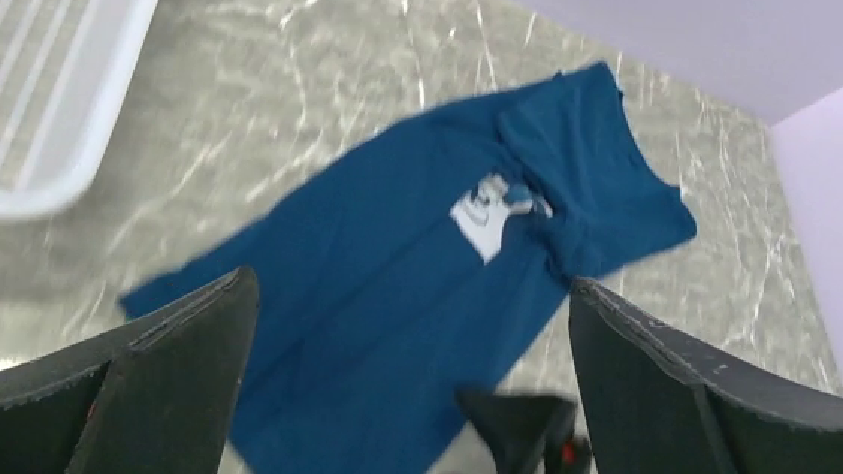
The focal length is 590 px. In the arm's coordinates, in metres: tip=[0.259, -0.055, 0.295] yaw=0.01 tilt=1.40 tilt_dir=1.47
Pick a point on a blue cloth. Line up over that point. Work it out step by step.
Blue cloth: pixel (384, 310)
Going straight down, the gripper lands at: (194, 425)
Gap right in the picture ~ 0.124 m
Gap up in the picture ~ 0.096 m
Picture right, in the arm's axes = (cos(yaw), sin(yaw)) = (cos(0.01), sin(0.01)) = (1.000, 0.010)
Picture up, in the arm's axes = (-sin(yaw), cos(yaw)) = (-0.010, 1.000)
Move = gap right * picture right + gap up * picture up = 0.124 * (1.000, 0.010) + 0.096 * (-0.010, 1.000) = (0.123, 0.097) m
Target = tip + move = (0.259, -0.055) + (0.123, 0.097) = (0.382, 0.042) m
Distance to move = sqrt(0.123**2 + 0.097**2) = 0.157 m
Lined up before moving (within 0.02 m)? 0.157 >= 0.02, so no
